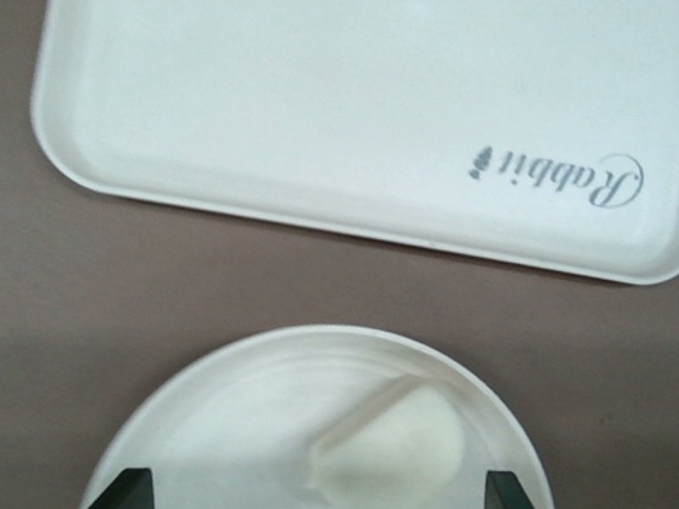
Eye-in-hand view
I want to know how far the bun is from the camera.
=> approximately 23.7 cm
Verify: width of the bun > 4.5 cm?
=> yes
